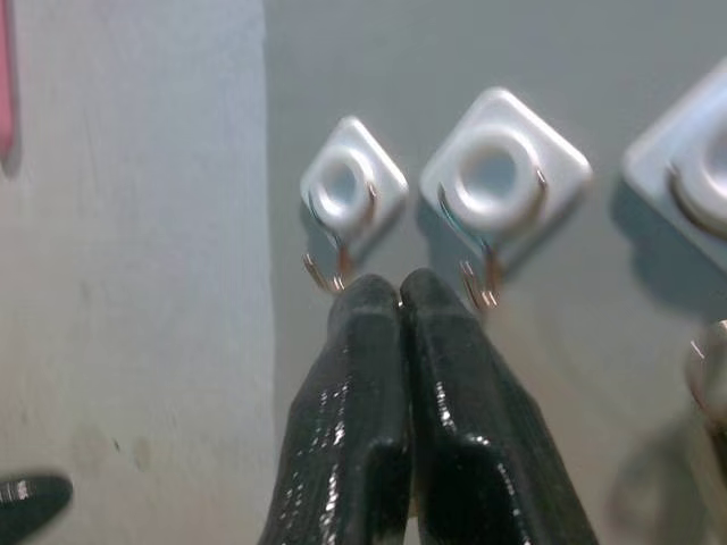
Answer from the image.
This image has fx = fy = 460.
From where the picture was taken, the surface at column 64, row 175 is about 38 cm away.
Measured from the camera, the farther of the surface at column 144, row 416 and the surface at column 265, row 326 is the surface at column 144, row 416.
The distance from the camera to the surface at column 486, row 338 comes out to 7 cm.
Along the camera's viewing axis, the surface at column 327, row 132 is 19 cm out.
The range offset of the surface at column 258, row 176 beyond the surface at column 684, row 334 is 11 cm.
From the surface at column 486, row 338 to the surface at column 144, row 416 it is 30 cm.
